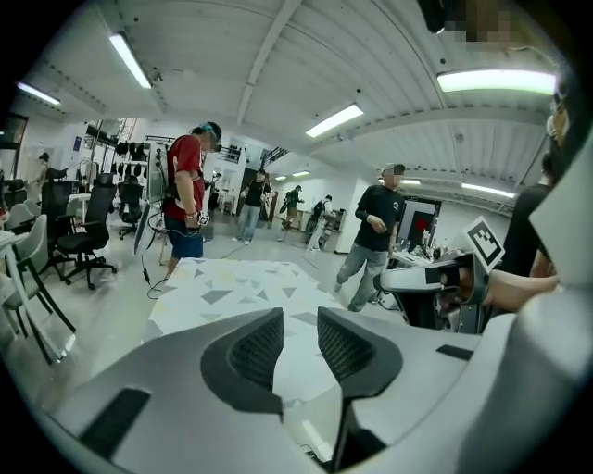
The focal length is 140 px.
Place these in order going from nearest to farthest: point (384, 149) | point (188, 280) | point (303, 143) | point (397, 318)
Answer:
point (188, 280), point (397, 318), point (384, 149), point (303, 143)

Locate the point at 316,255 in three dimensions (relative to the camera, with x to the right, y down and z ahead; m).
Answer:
(0.449, 0.453, 3.651)

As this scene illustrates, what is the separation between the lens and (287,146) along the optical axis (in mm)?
3486

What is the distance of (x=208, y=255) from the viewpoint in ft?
6.883

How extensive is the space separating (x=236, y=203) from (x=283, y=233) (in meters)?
2.428

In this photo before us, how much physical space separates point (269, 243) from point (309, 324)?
3.331m

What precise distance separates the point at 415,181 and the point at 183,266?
171.72 inches

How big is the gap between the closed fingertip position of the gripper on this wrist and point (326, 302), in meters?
0.550

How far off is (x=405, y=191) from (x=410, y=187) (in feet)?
0.918

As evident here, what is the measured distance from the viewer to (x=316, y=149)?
3402 mm

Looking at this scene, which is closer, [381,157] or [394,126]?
[394,126]

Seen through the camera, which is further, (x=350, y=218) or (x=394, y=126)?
(x=350, y=218)

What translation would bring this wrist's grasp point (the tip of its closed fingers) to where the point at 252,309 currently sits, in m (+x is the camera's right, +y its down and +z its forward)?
(-0.174, 0.200, 0.337)

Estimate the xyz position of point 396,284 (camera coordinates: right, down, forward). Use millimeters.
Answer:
(113, 55, 141)

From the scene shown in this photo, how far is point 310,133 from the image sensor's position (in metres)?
2.275

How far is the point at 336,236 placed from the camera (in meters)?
4.184

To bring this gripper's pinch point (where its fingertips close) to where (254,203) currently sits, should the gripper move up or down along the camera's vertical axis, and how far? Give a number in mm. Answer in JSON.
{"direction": "up", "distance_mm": 830}

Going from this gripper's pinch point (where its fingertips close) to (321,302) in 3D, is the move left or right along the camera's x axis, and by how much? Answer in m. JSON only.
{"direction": "right", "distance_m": 0.088}

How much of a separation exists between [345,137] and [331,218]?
6.624 ft

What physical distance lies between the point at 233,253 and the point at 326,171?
4254mm

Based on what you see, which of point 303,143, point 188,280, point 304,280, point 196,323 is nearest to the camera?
point 196,323

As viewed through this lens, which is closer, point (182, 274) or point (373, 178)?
point (182, 274)

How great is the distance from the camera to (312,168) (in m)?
5.428

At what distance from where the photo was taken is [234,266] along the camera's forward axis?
704mm

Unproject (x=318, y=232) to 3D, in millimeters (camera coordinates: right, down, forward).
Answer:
(506, -139, 3719)

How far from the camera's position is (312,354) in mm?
329

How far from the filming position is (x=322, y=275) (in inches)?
99.53
